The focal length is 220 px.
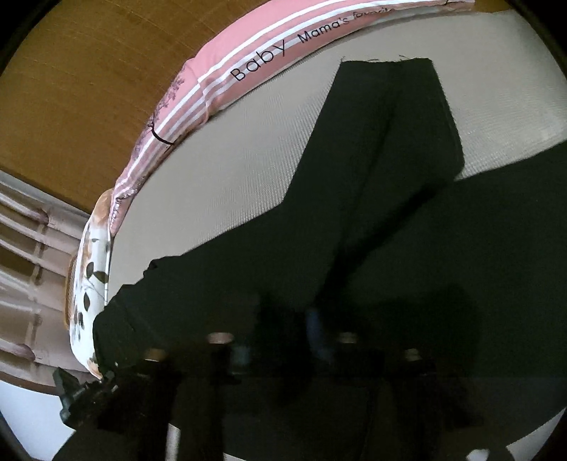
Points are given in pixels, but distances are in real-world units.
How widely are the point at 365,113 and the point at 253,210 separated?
0.14 metres

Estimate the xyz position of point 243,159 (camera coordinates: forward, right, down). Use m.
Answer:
(0.242, -0.045, -0.095)

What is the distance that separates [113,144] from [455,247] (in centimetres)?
82.9

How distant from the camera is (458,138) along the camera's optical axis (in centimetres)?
11.0

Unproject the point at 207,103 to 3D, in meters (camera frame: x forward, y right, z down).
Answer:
(0.290, -0.121, -0.223)

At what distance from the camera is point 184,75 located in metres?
0.27

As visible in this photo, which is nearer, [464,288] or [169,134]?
[464,288]

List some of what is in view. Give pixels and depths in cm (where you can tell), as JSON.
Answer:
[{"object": "black pants", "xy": [382, 170], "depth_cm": 13.5}, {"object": "floral cushion", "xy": [88, 283]}]

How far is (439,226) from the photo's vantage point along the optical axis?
111mm

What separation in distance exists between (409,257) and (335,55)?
0.898ft

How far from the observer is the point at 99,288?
45.4cm

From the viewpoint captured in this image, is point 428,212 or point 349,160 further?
point 349,160

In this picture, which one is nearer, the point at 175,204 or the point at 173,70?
the point at 175,204

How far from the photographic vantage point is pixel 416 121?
13.1 cm

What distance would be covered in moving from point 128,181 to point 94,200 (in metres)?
0.58

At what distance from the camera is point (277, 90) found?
0.819 ft

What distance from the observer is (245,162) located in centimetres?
23.8

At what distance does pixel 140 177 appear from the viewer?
420 millimetres
